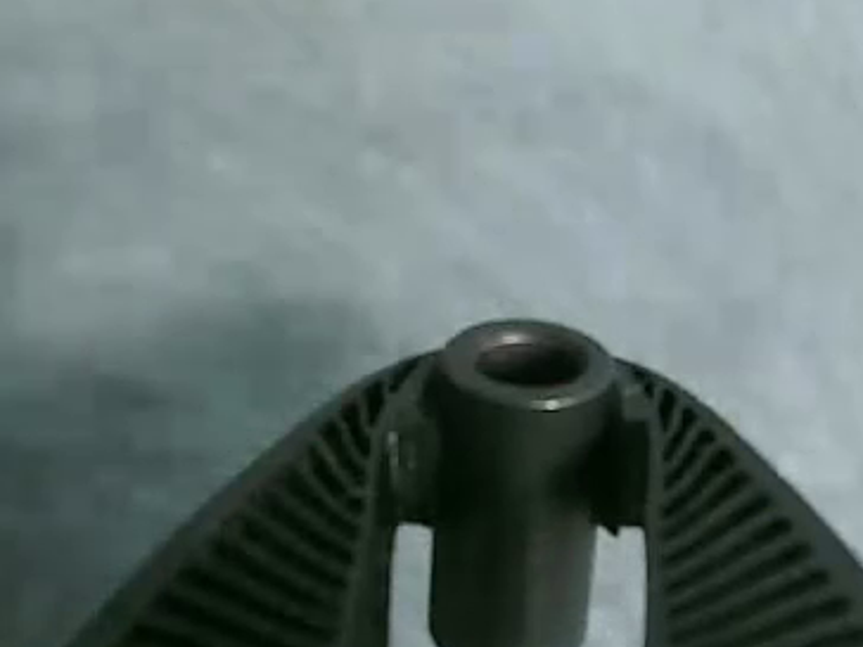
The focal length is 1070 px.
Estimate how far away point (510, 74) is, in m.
0.190
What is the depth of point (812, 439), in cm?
17.3
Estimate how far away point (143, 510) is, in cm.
15.9
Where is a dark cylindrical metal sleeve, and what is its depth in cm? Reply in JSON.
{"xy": [499, 470], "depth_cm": 11.0}
